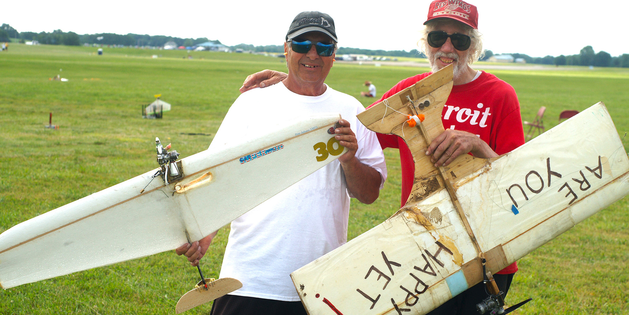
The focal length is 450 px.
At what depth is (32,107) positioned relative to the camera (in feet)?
54.2

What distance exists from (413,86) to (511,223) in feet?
2.71

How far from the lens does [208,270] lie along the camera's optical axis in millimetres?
5062

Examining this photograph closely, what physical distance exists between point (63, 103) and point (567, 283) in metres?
18.9

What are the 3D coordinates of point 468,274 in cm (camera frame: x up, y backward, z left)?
(-56, -215, -74)

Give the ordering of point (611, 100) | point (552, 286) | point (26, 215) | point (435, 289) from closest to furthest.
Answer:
point (435, 289)
point (552, 286)
point (26, 215)
point (611, 100)

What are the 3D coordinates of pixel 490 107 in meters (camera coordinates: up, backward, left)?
(0.27, -2.46, -0.97)

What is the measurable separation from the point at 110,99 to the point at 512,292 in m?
19.4

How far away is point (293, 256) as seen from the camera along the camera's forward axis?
231 centimetres

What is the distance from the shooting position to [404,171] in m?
2.77

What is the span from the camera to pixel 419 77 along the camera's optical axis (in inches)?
106

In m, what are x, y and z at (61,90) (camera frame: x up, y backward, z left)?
(3.37, -22.48, 12.73)

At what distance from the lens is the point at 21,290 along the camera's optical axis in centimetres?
436

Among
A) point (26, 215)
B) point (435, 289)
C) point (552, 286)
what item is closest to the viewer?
point (435, 289)

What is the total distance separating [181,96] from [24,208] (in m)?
16.9

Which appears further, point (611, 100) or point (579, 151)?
point (611, 100)

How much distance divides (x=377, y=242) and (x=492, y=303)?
0.64 m

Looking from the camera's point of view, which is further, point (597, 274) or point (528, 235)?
point (597, 274)

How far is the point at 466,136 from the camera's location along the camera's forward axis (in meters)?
2.20

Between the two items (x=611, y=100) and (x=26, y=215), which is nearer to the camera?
(x=26, y=215)

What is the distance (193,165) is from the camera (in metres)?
2.15

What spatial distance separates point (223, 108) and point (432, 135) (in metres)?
17.5

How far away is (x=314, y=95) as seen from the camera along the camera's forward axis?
98.0 inches
